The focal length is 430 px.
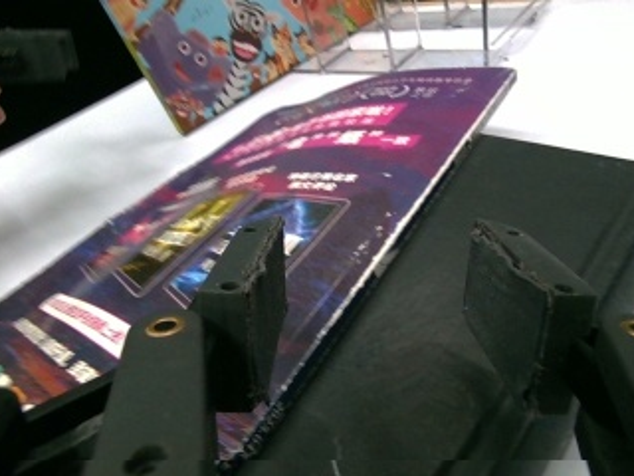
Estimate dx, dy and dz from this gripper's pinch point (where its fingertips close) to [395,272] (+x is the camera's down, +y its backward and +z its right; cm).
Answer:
(0.5, -3.0, 1.1)

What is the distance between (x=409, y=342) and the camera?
0.121 meters

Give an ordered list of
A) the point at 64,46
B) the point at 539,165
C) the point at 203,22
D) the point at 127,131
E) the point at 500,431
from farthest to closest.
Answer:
the point at 127,131, the point at 203,22, the point at 64,46, the point at 539,165, the point at 500,431

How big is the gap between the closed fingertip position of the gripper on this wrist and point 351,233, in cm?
4.0

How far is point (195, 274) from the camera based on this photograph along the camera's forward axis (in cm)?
15.9

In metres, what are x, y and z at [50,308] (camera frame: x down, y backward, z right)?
(0.028, -0.178, -0.106)

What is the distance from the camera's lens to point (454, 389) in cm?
10.7

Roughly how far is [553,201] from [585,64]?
0.202 meters

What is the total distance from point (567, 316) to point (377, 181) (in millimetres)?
111

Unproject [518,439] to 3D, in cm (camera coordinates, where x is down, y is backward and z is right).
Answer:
(4.6, -9.5, 4.6)

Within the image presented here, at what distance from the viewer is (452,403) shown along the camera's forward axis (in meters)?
0.104

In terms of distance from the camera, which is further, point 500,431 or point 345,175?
point 345,175

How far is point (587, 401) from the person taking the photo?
0.207 ft

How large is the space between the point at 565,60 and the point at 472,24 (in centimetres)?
12.1

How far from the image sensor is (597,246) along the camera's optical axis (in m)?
0.125

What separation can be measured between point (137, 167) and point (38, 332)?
218 millimetres

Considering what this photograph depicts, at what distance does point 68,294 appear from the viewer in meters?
0.181

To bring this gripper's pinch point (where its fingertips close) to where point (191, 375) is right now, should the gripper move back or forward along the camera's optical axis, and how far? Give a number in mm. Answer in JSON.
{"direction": "back", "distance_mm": 53}

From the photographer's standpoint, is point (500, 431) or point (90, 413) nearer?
point (90, 413)

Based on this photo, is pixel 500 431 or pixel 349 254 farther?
pixel 349 254

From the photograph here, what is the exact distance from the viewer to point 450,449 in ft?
0.319

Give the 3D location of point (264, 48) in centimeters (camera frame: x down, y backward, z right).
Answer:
(-17.7, -40.6, -4.8)

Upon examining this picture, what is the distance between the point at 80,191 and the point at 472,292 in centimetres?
34.9

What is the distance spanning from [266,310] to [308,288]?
2.08 inches

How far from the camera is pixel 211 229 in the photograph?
0.591 feet

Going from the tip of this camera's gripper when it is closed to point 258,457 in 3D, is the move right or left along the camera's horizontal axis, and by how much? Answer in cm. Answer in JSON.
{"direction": "left", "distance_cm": 3.0}

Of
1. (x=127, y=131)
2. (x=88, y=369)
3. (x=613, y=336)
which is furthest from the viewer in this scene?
(x=127, y=131)
